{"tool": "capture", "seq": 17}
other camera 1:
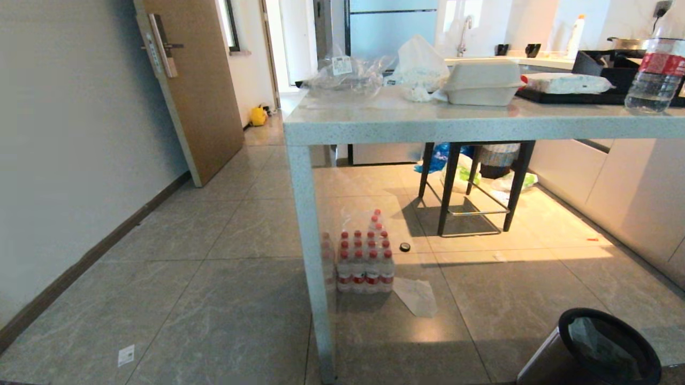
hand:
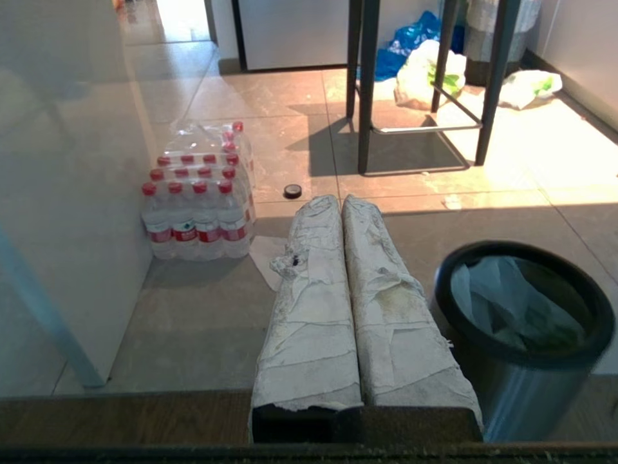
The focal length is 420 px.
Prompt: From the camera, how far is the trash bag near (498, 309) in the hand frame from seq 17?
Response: 64.3 cm.

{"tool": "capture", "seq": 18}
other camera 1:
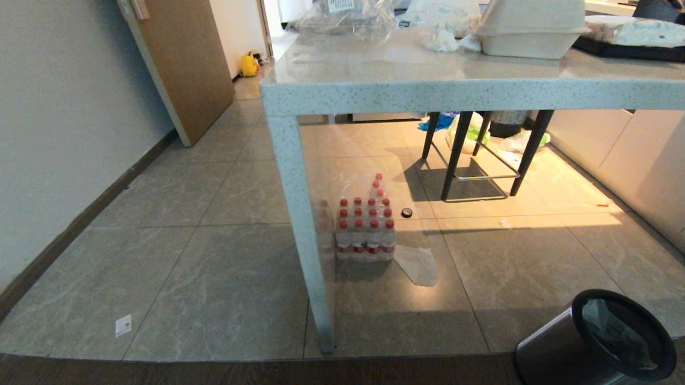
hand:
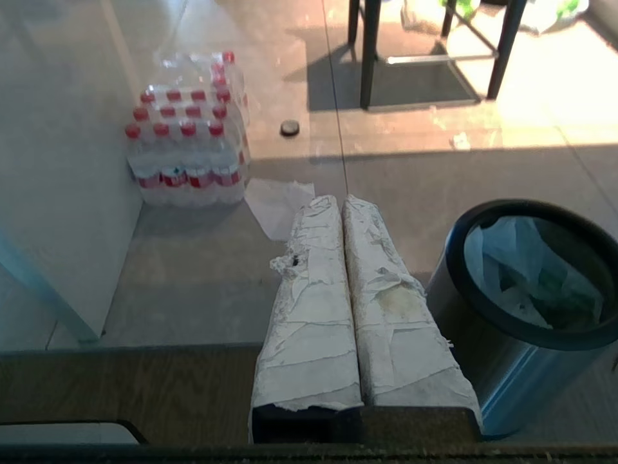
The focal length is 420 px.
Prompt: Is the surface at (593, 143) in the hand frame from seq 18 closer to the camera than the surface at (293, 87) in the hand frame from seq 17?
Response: Yes.

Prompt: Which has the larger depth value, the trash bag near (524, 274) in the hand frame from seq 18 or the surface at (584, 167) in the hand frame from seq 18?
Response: The surface at (584, 167) in the hand frame from seq 18.

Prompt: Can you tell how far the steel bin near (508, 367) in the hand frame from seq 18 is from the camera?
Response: 48.6 cm.

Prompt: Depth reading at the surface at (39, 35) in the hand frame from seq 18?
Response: 66.4 cm.

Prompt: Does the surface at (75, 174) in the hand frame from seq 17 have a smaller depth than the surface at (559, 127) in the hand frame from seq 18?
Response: Yes.

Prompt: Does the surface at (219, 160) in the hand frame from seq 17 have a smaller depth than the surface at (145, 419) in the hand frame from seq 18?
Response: No.

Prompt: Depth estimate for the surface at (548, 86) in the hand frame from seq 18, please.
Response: 133.4 cm.

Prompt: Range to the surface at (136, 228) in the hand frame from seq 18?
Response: 98.6 cm.

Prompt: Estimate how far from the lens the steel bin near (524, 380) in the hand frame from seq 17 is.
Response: 47.9 cm.

